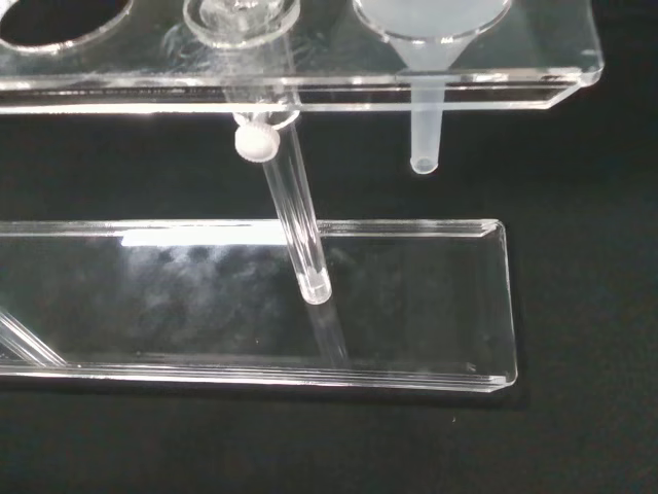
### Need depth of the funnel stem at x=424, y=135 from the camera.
~8.7 in

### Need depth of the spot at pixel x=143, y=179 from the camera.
~15.6 in

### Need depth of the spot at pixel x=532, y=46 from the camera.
~6.4 in

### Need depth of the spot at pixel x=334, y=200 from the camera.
~14.5 in

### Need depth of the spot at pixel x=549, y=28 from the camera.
~6.5 in

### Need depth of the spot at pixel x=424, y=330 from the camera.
~12.3 in

